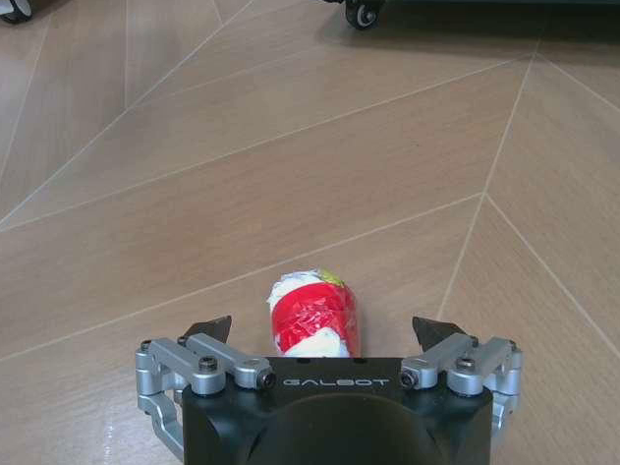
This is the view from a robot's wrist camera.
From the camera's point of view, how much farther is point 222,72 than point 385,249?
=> 186 mm
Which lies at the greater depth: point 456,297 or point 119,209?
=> Point 119,209
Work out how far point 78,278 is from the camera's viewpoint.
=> 308 mm
